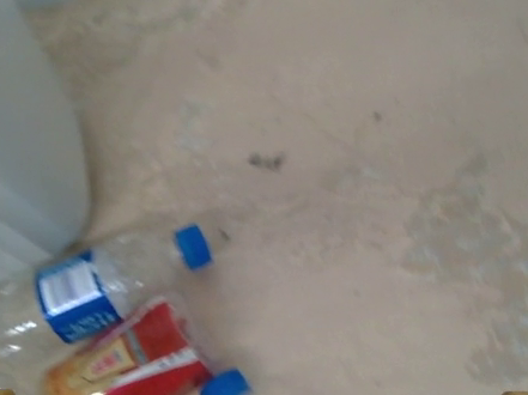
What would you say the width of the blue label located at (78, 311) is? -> 0.040 m
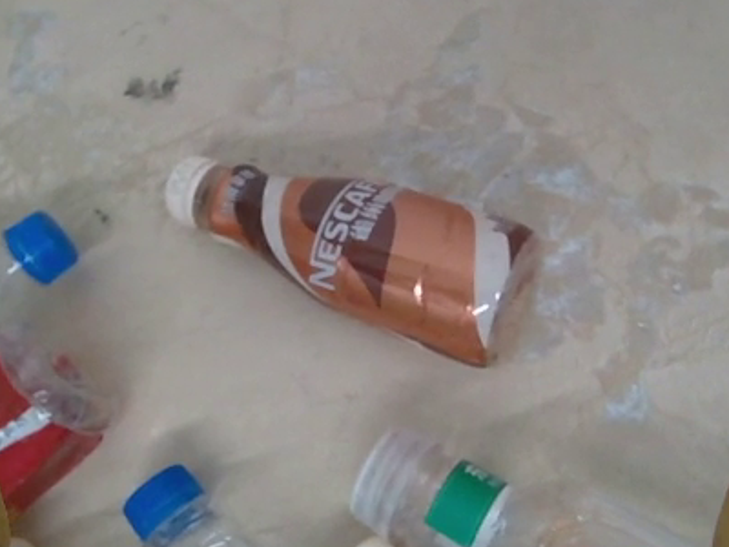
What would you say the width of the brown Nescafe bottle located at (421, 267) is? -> 0.050 m
